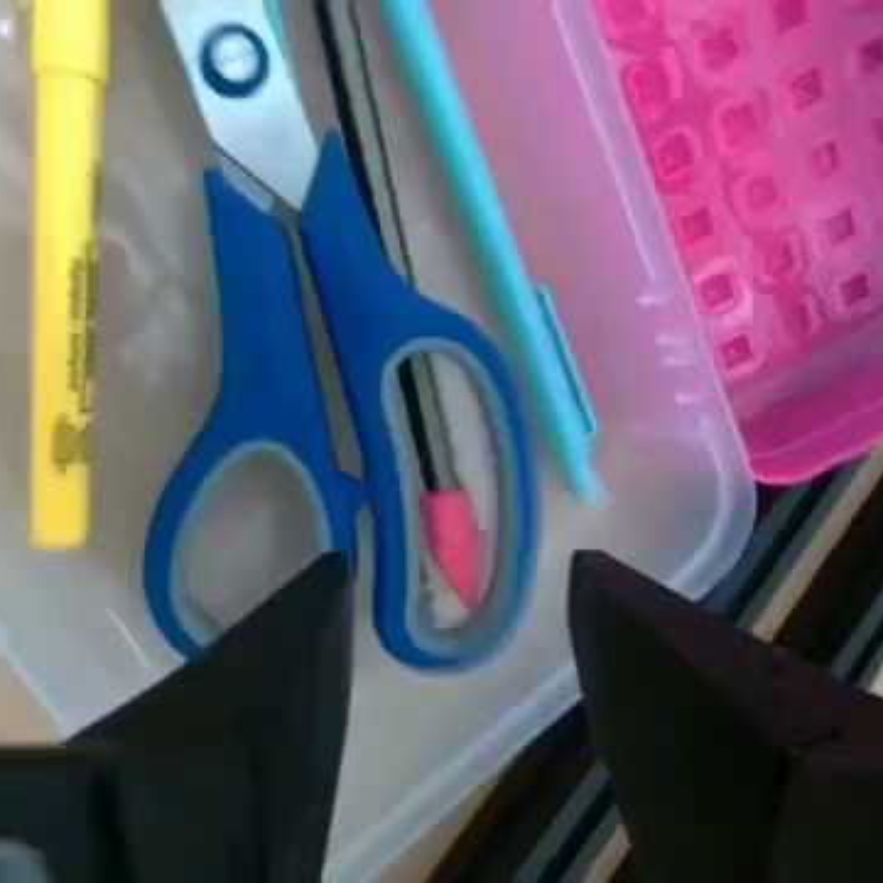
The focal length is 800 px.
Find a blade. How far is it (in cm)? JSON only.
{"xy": [273, 148], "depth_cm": 13.2}
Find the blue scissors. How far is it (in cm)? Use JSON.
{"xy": [388, 327], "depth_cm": 14.2}
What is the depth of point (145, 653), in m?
0.150
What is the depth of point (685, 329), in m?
0.160
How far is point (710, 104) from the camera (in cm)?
16.4
